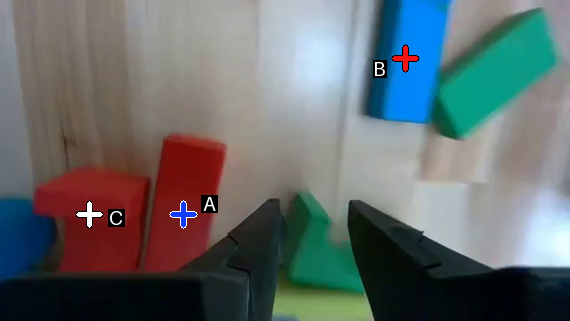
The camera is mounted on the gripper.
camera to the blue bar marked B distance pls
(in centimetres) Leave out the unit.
11.9
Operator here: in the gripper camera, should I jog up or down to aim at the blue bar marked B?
up
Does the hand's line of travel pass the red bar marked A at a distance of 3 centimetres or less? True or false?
False
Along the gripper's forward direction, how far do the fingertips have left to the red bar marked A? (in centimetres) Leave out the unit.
0.6
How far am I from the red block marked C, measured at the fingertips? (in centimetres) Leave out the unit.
8.0
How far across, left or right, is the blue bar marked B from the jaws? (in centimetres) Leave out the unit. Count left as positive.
-3.8
